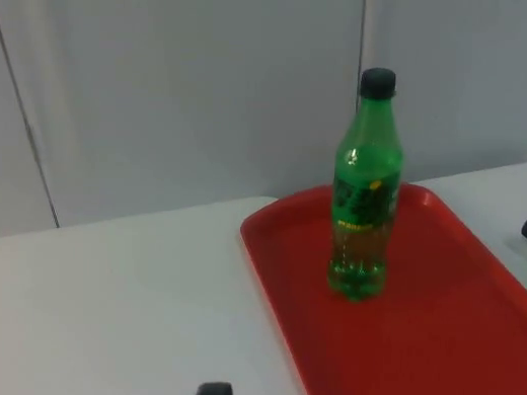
The camera is separated from the red tray by 0.59 metres.
The true width of the bottle @ (370, 152) is 0.06 metres.
The straight-line distance between the red tray @ (453, 359) and the bottle @ (370, 152) is 0.21 metres.
